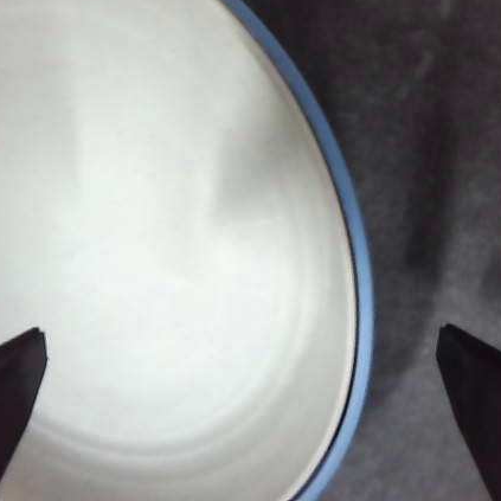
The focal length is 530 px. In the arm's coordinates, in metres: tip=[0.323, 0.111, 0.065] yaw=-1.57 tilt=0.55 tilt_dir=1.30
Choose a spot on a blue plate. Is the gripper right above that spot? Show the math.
Blue plate: at (364, 300)
Spot straight below the gripper: (303, 297)
Offset right in the picture ~ 0.022 m
Offset up in the picture ~ 0.010 m
Picture right, in the arm's axes = (cos(yaw), sin(yaw)) = (cos(-1.57), sin(-1.57)) = (0.001, -1.000)
Picture up, in the arm's axes = (-sin(yaw), cos(yaw)) = (1.000, 0.001)
Move = offset right * picture right + offset up * picture up = 0.022 * (0.001, -1.000) + 0.010 * (1.000, 0.001) = (0.010, -0.022) m
Goal = tip + move = (0.323, 0.111) + (0.010, -0.022) = (0.333, 0.089) m
Length of the move = sqrt(0.010**2 + (-0.022)**2) = 0.024 m
Lined up (within 0.02 m)? 0.024 >= 0.02, so no
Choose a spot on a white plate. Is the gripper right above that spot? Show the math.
White plate: at (91, 205)
Spot straight below the gripper: (303, 297)
Offset right in the picture ~ -0.078 m
Offset up in the picture ~ 0.018 m
Picture right, in the arm's axes = (cos(yaw), sin(yaw)) = (cos(-1.57), sin(-1.57)) = (0.001, -1.000)
Picture up, in the arm's axes = (-sin(yaw), cos(yaw)) = (1.000, 0.001)
Move = offset right * picture right + offset up * picture up = -0.078 * (0.001, -1.000) + 0.018 * (1.000, 0.001) = (0.018, 0.078) m
Goal = tip + move = (0.323, 0.111) + (0.018, 0.078) = (0.341, 0.189) m
Length of the move = sqrt(0.018**2 + 0.078**2) = 0.080 m
Lined up (within 0.02 m)? 0.080 >= 0.02, so no
